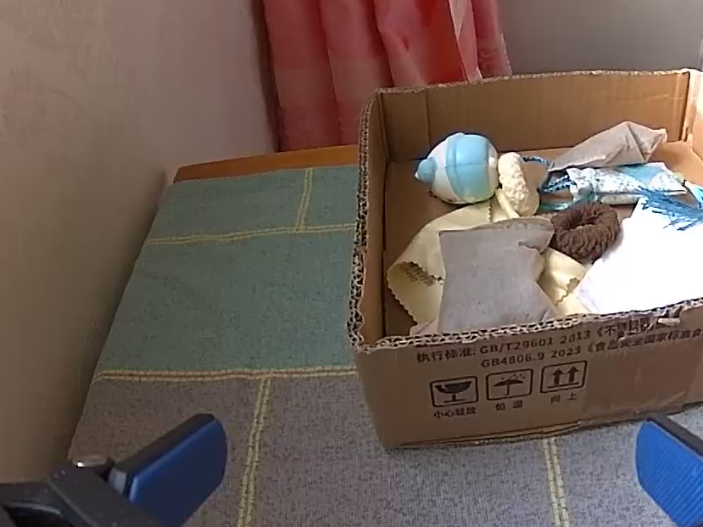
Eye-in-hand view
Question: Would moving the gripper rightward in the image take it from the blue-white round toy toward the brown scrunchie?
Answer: yes

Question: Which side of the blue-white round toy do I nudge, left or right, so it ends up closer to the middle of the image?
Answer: right

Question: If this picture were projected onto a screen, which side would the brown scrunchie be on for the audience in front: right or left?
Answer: right

